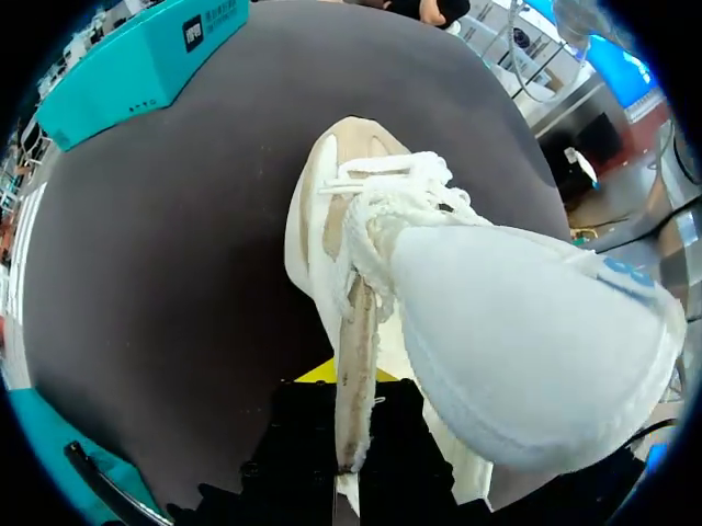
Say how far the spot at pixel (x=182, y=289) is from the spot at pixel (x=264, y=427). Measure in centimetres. about 12.2 cm
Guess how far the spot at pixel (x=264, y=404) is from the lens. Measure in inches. about 5.5 in
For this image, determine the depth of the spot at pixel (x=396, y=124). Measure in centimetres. about 21.9 cm
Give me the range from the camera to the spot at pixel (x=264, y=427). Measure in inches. about 5.4 in
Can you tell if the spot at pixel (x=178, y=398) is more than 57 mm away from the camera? yep
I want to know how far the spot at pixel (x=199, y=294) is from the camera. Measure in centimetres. about 14.7 cm
